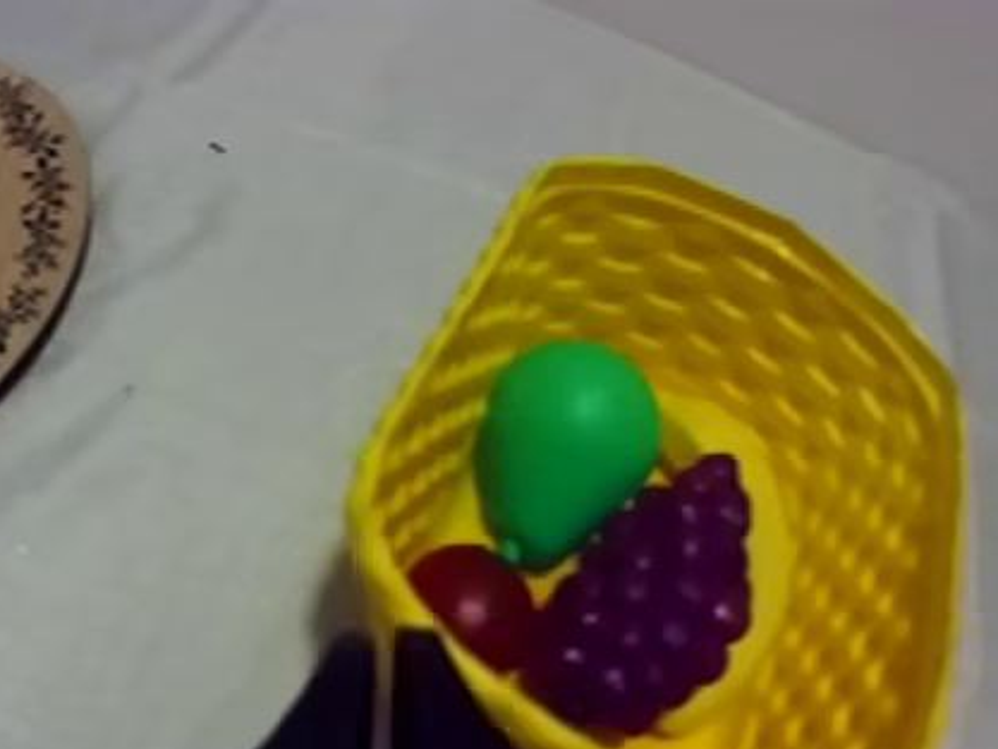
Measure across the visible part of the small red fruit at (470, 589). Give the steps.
Real size ~ 4.0 cm
Opposite edges: (434, 553), (522, 641)
Size in the image = sqrt((522 - 434)**2 + (641 - 553)**2) = 124 px
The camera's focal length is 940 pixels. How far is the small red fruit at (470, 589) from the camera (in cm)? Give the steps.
Distance from the camera = focal length * real size / size in the image = 940 * 4.0 / 124 = 30.3 cm
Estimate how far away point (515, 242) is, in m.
0.299
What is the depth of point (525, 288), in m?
0.332
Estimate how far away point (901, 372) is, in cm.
31.4
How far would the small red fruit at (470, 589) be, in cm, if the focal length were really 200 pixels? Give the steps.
Distance from the camera = focal length * real size / size in the image = 200 * 4.0 / 124 = 6.5 cm
